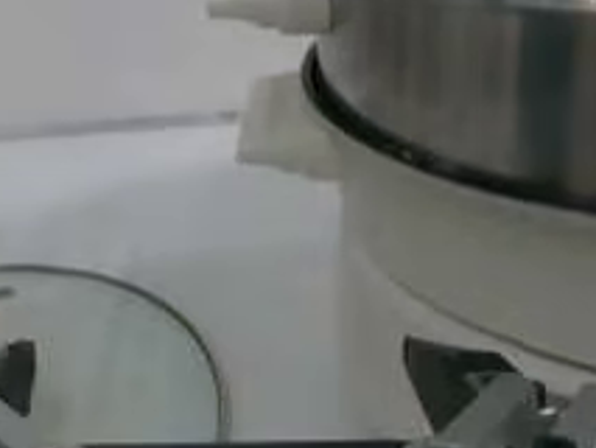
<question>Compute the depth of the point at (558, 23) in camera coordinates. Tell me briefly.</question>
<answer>The point at (558, 23) appears at a camera distance of 0.245m.</answer>
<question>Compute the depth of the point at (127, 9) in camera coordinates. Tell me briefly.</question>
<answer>The point at (127, 9) appears at a camera distance of 0.690m.</answer>
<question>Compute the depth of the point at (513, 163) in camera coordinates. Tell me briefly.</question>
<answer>The point at (513, 163) appears at a camera distance of 0.272m.</answer>
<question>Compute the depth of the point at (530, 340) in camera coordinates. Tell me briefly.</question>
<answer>The point at (530, 340) appears at a camera distance of 0.306m.</answer>
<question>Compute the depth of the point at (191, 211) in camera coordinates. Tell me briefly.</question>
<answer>The point at (191, 211) appears at a camera distance of 0.601m.</answer>
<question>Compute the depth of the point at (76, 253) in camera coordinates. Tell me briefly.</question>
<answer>The point at (76, 253) appears at a camera distance of 0.560m.</answer>
